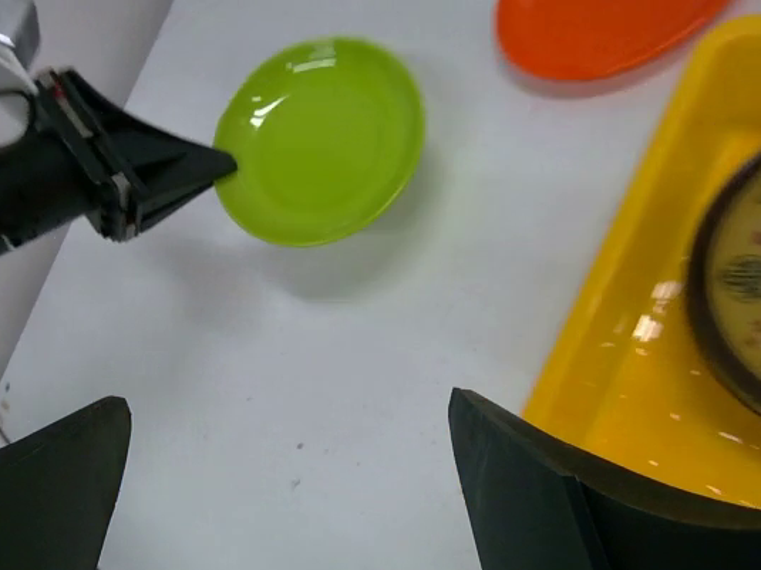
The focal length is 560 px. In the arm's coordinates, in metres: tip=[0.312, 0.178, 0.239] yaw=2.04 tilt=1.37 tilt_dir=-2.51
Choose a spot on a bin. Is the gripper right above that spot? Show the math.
Bin: pixel (626, 401)
Going straight down, the gripper lands at: (539, 501)
Offset right in the image ≈ 0.054 m
Offset up in the image ≈ 0.044 m
Image right, in the arm's axes = (cos(yaw), sin(yaw)) = (cos(2.04), sin(2.04)) = (-0.452, 0.892)
Image up, in the arm's axes = (-sin(yaw), cos(yaw)) = (-0.892, -0.452)
Move = offset right × image right + offset up × image up = 0.054 × (-0.452, 0.892) + 0.044 × (-0.892, -0.452) = (-0.064, 0.028) m
Goal = tip + move = (0.312, 0.178) + (-0.064, 0.028) = (0.248, 0.206) m
Length of the move = √((-0.064)² + 0.028²) = 0.070 m
Lined up (within 0.02 m)? 0.070 ≥ 0.02, so no
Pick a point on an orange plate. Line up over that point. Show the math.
Orange plate: pixel (605, 24)
Going straight down, the gripper lands at: (539, 501)
Offset right in the image ≈ 0.098 m
Offset up in the image ≈ 0.277 m
Image right, in the arm's axes = (cos(yaw), sin(yaw)) = (cos(2.04), sin(2.04)) = (-0.452, 0.892)
Image up, in the arm's axes = (-sin(yaw), cos(yaw)) = (-0.892, -0.452)
Move = offset right × image right + offset up × image up = 0.098 × (-0.452, 0.892) + 0.277 × (-0.892, -0.452) = (-0.291, -0.038) m
Goal = tip + move = (0.312, 0.178) + (-0.291, -0.038) = (0.021, 0.140) m
Length of the move = √((-0.291)² + (-0.038)²) = 0.293 m
Lined up before moving (within 0.02 m)? 0.293 ≥ 0.02, so no
